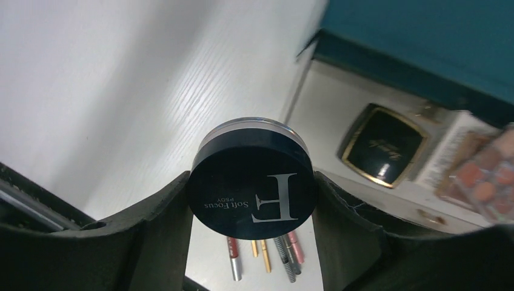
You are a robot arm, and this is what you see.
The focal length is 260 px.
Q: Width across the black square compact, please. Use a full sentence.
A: The black square compact is approximately 6.7 centimetres in width.
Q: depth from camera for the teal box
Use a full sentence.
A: The camera is separated from the teal box by 17.2 centimetres.
